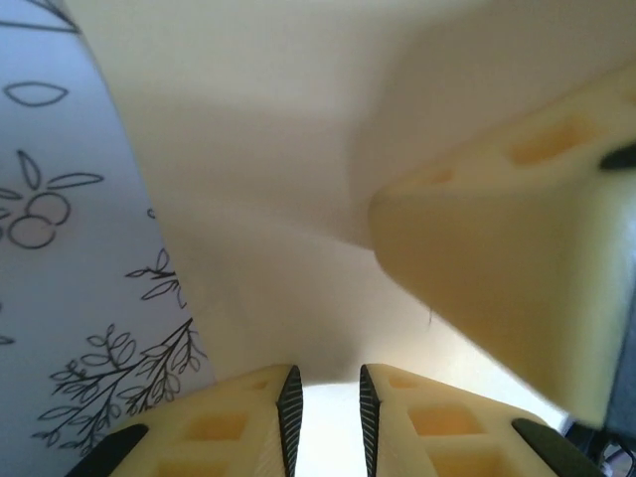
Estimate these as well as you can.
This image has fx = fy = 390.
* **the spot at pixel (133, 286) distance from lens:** 6.5cm
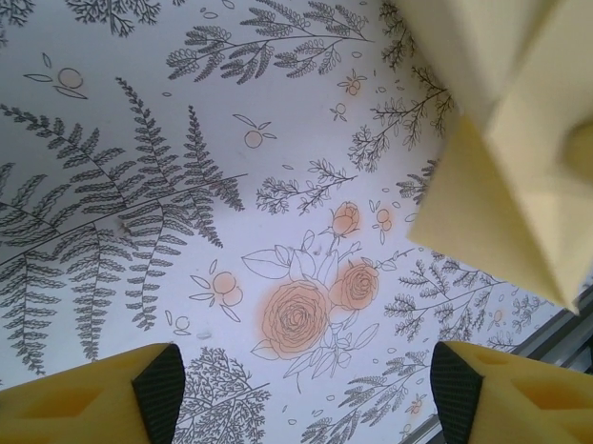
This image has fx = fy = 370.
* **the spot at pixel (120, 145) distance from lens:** 14.4cm
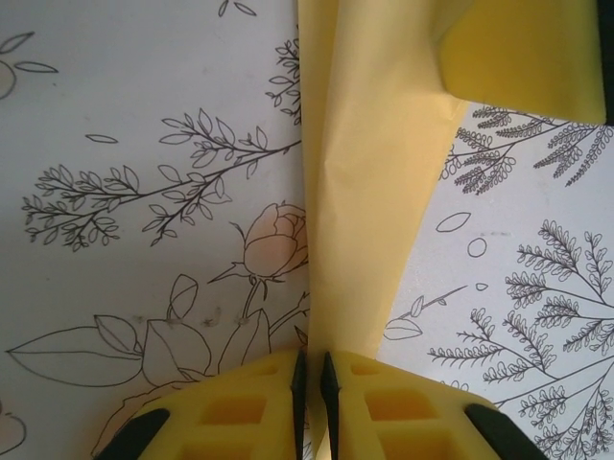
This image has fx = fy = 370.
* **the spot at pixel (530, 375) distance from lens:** 11.8cm
